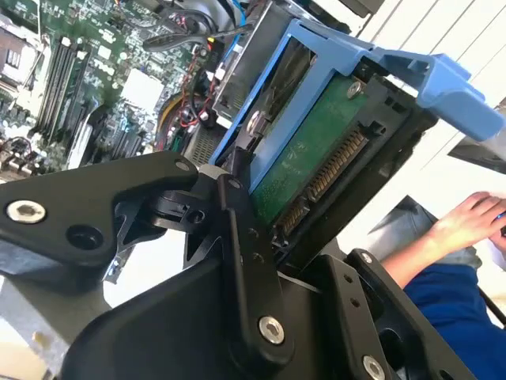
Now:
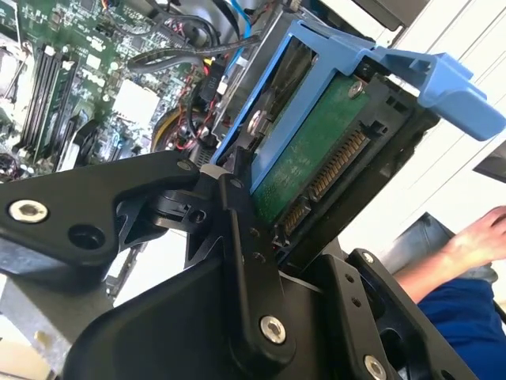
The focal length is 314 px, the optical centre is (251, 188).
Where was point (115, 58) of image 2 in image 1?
[124, 49]
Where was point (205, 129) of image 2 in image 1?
[205, 114]
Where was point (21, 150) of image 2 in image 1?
[36, 134]
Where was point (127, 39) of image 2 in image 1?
[135, 31]
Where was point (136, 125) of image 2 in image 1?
[142, 111]
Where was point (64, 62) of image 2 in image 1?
[79, 52]
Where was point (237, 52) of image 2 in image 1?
[234, 40]
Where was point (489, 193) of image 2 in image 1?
[466, 177]
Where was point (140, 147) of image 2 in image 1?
[145, 132]
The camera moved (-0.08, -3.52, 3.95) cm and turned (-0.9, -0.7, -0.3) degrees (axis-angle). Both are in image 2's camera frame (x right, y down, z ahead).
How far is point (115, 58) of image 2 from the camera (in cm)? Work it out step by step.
In image 1: (124, 49)
Lens distortion: small
Corrected for the turn = (124, 49) rotated by (0.9, 0.7, 0.3) degrees = (128, 43)
Disparity in y = 43 - 58 = -15 px
Pixels from centre = 43 - 188 = -145 px
Depth = (focal length * move down - pixels from centre * move ahead) / disparity = (314 * (-3.52) - (-145) * 3.95) / (-15) = (-1105.28 - (-572.75)) / (-15) = -532.53 / (-15) = 35.5 cm
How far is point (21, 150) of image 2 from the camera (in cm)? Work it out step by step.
In image 1: (36, 134)
Lens distortion: small
Corrected for the turn = (36, 134) rotated by (0.9, 0.7, 0.3) degrees = (41, 128)
Disparity in y = 128 - 150 = -22 px
Pixels from centre = 128 - 188 = -60 px
Depth = (focal length * move down - pixels from centre * move ahead) / disparity = (314 * (-3.52) - (-60) * 3.95) / (-22) = (-1105.28 - (-237)) / (-22) = -868.28 / (-22) = 39.5 cm
